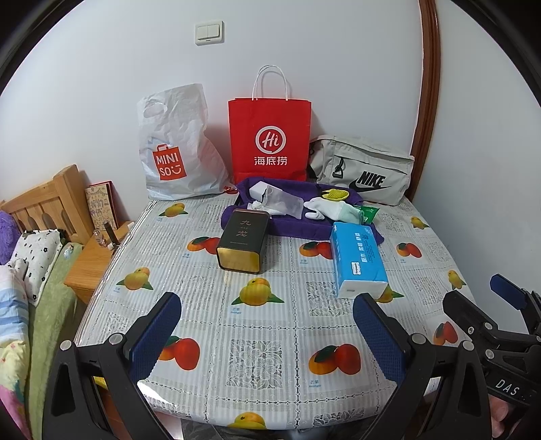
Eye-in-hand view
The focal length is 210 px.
Which is at a greater distance from the camera, the point at (219, 70) or the point at (343, 378)? Tell me briefly.
Answer: The point at (219, 70), by depth.
How far are the point at (180, 184) and the point at (298, 102) from each other in centimeters? Tell me briefly.
Answer: Somewhere around 39.6 centimetres.
how far the point at (172, 157) from the point at (343, 378)
Use centimeters. Tell me briefly.
Answer: Looks like 58.8 centimetres.
Distance of the point at (219, 70) relative to the point at (382, 75) in centimeters? Tell me briefly.
Answer: Close to 56.5 centimetres.
What's the depth of the point at (180, 184) in this frame in centimeters? Answer in a sentence.
Answer: Its depth is about 53.1 centimetres.
